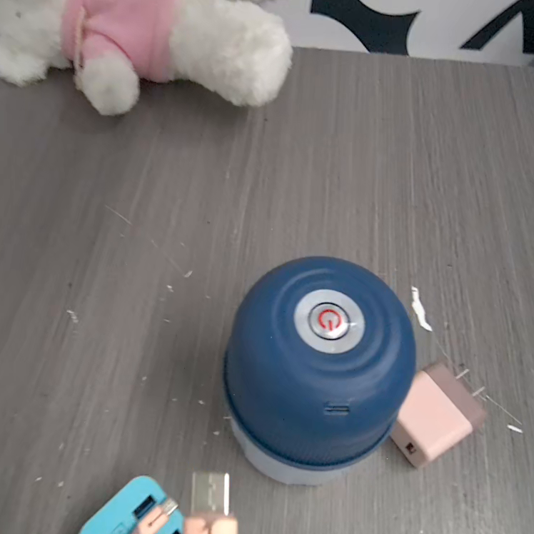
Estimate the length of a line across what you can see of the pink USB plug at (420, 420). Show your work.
Real span ≈ 5.1 cm
Edges: (394, 440), (465, 387)
Span in the image = √((465 − 394)² + (440 − 387)²) = 89 px
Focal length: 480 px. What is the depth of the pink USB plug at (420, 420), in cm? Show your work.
Distance = focal length × real span ÷ span in the image = 480 × 5.1 ÷ 89 = 27.5 cm
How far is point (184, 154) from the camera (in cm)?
42.3
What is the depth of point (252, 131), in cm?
43.5
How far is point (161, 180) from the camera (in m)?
0.408
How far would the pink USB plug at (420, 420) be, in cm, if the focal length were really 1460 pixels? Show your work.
Distance = focal length × real span ÷ span in the image = 1460 × 5.1 ÷ 89 = 83.7 cm
